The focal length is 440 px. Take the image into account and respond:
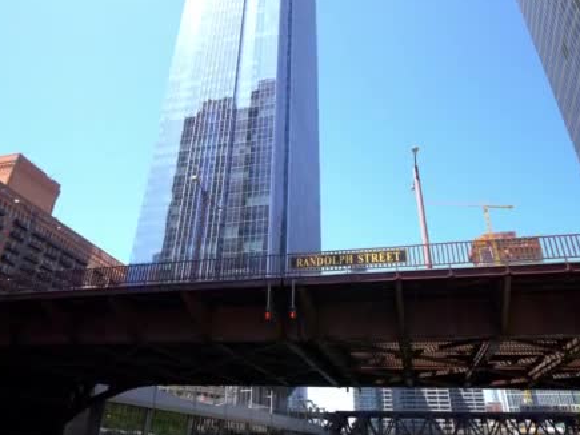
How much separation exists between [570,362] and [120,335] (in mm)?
21082

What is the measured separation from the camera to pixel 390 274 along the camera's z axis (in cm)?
1609

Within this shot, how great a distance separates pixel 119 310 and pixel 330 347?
9.23 meters

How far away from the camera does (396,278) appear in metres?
15.9

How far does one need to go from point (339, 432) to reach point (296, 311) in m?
71.5

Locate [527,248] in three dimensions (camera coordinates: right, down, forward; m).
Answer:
(8.77, 1.16, 16.31)

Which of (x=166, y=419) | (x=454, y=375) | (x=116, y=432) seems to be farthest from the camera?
(x=166, y=419)

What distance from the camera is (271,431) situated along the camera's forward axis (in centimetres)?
7494

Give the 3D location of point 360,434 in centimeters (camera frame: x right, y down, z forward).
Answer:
(1217, 3741, 7568)

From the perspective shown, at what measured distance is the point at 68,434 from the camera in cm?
3534

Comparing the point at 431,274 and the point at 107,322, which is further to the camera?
the point at 107,322

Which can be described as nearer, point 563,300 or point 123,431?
point 563,300

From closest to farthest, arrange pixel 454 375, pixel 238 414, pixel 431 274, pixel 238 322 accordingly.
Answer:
pixel 431 274
pixel 238 322
pixel 454 375
pixel 238 414

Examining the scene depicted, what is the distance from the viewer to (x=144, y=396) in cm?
4362

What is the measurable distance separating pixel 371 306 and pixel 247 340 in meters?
5.32

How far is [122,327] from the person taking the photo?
20.0 metres

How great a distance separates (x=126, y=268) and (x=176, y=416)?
35619 millimetres

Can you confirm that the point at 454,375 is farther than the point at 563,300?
Yes

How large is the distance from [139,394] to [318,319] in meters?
32.4

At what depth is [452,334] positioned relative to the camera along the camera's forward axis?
16522 mm

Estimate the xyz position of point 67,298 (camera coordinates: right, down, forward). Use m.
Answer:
(-10.06, 3.64, 19.73)

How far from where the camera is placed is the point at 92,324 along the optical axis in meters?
20.6

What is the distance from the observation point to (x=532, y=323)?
16.0 m
